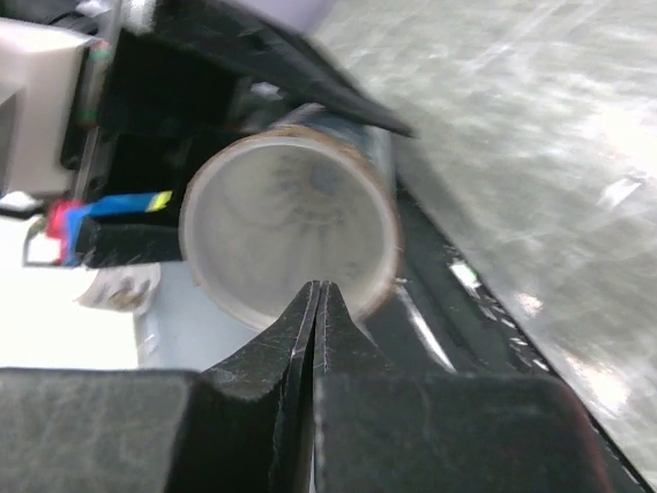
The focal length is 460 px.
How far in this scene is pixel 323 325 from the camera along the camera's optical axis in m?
0.104

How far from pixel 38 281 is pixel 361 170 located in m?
2.410

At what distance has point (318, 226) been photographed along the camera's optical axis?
0.510ft

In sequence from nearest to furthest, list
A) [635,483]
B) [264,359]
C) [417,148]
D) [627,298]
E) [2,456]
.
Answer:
[2,456]
[264,359]
[635,483]
[627,298]
[417,148]

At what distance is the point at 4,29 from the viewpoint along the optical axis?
0.140 meters

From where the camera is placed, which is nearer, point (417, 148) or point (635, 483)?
point (635, 483)

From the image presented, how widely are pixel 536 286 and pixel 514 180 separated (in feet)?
0.302

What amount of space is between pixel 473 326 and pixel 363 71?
346 millimetres

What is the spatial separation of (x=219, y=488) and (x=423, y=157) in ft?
1.436

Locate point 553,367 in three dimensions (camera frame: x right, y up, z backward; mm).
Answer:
(160, -86, -318)

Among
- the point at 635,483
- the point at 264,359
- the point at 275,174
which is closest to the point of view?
the point at 264,359

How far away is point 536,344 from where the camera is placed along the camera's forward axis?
0.331 meters

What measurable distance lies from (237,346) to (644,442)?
463mm

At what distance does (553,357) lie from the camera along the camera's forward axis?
32.0 cm

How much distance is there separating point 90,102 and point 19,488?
0.162 metres

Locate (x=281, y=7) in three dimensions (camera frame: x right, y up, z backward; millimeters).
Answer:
(-71, 358, -669)

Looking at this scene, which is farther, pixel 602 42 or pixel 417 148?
pixel 417 148

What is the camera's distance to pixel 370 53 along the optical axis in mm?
553

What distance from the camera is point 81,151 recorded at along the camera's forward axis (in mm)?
175

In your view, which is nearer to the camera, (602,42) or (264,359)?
(264,359)

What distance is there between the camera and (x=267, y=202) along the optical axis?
0.482ft

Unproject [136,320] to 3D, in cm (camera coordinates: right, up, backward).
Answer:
(-37.0, -14.2, -88.2)

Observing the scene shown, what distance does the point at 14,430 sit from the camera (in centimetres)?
3.1
